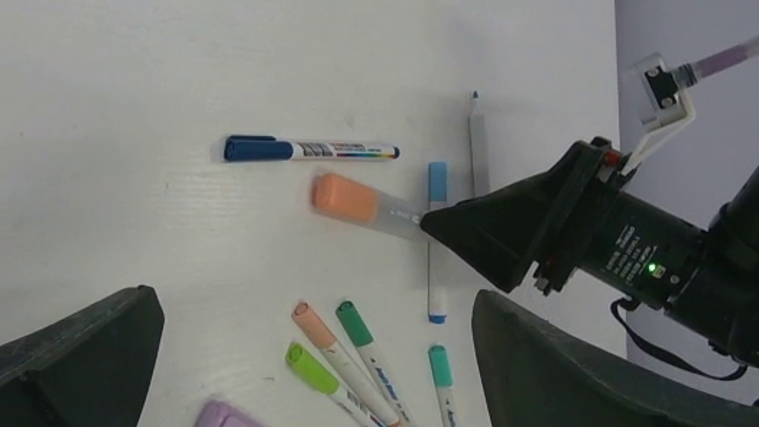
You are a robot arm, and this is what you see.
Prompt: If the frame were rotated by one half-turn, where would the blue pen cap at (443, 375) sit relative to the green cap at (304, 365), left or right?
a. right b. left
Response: b. left

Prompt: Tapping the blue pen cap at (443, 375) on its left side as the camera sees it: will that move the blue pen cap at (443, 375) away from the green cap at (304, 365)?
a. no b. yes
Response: b. yes

